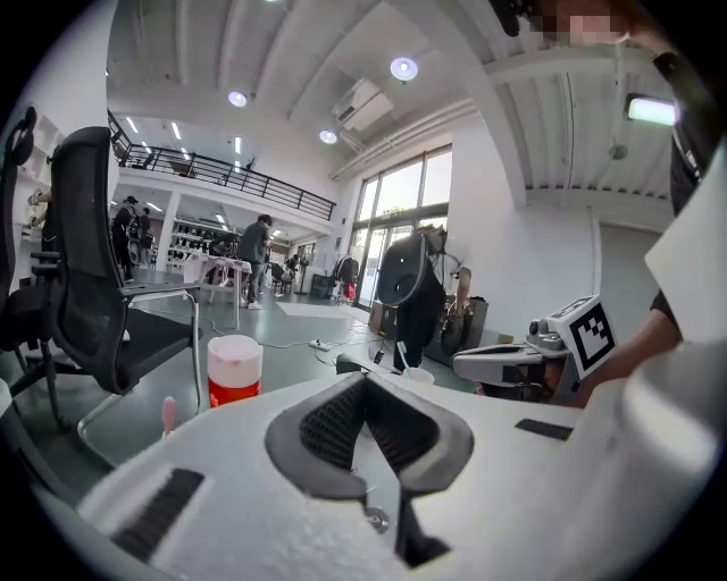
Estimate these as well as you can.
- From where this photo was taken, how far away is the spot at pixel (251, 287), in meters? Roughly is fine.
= 2.48
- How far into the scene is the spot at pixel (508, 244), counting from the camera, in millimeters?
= 2053
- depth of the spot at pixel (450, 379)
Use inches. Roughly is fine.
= 62
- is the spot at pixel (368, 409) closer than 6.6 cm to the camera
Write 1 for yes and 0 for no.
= 0
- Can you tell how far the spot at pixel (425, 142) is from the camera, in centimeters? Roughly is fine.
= 338
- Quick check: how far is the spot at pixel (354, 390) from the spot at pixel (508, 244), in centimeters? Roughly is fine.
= 299
